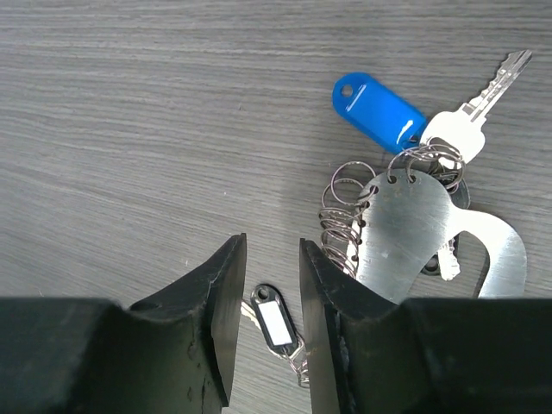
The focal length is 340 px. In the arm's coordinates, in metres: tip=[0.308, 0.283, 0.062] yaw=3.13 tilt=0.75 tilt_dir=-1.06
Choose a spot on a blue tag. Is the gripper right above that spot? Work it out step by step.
Blue tag: at (382, 116)
Going straight down, the gripper lands at: (306, 221)
Gap right in the picture ≈ 0.037 m
Gap up in the picture ≈ 0.057 m
Picture right, in the arm's axes = (cos(yaw), sin(yaw)) = (cos(3.13), sin(3.13)) = (-1.000, 0.012)
Picture up, in the arm's axes = (-sin(yaw), cos(yaw)) = (-0.012, -1.000)
Move = gap right × picture right + gap up × picture up = 0.037 × (-1.000, 0.012) + 0.057 × (-0.012, -1.000) = (-0.038, -0.057) m
New position = tip + move = (0.308, 0.283) + (-0.038, -0.057) = (0.270, 0.226) m
Length of the move = √((-0.038)² + (-0.057)²) = 0.069 m
Lined up (within 0.02 m)? 0.069 ≥ 0.02, so no
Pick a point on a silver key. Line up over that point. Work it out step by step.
Silver key: at (459, 127)
Going straight down, the gripper lands at: (306, 221)
Gap right in the picture ≈ 0.070 m
Gap up in the picture ≈ 0.053 m
Picture right, in the arm's axes = (cos(yaw), sin(yaw)) = (cos(3.13), sin(3.13)) = (-1.000, 0.012)
Picture up, in the arm's axes = (-sin(yaw), cos(yaw)) = (-0.012, -1.000)
Move = gap right × picture right + gap up × picture up = 0.070 × (-1.000, 0.012) + 0.053 × (-0.012, -1.000) = (-0.071, -0.052) m
New position = tip + move = (0.308, 0.283) + (-0.071, -0.052) = (0.237, 0.231) m
Length of the move = √((-0.071)² + (-0.052)²) = 0.088 m
Already lined up (within 0.02 m)? 0.088 ≥ 0.02, so no
